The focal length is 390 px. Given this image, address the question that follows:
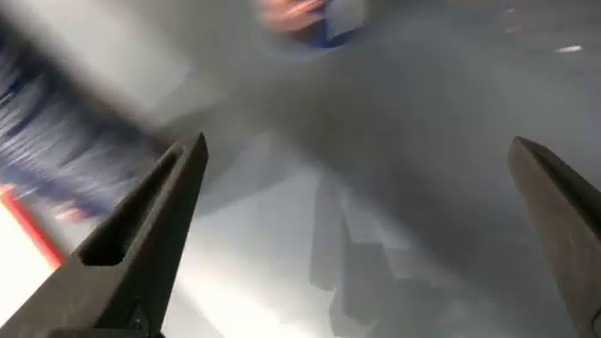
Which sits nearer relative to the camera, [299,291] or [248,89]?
[299,291]

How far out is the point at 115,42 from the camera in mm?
338

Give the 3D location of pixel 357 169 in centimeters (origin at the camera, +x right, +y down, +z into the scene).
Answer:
(4.0, 0.0, 27.2)

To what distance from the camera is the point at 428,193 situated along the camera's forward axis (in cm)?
25.8

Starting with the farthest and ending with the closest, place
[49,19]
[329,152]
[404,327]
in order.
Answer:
[49,19] > [329,152] > [404,327]

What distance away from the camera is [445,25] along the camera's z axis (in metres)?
0.29

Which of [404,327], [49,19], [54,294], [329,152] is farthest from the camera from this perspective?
[49,19]

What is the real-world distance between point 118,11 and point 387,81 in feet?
0.80

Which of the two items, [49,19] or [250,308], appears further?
[49,19]

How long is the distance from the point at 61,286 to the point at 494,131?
0.27 m

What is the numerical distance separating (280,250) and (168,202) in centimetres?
16.7

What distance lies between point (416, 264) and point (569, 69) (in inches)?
6.70

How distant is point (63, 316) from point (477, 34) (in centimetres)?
30.0

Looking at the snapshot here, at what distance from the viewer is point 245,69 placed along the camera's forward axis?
318 mm

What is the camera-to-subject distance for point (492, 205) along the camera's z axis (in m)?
0.25

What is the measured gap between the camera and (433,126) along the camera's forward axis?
10.85 inches

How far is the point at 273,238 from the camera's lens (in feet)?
0.85

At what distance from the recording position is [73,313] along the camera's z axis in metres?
0.07

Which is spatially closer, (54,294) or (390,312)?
(54,294)

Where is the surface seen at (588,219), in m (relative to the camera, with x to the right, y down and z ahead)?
(0.065, 0.011, 0.083)

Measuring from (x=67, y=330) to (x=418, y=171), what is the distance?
0.23m

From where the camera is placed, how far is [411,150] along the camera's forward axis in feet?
0.89

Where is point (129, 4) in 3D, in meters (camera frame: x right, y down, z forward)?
(-0.151, -0.146, 0.356)
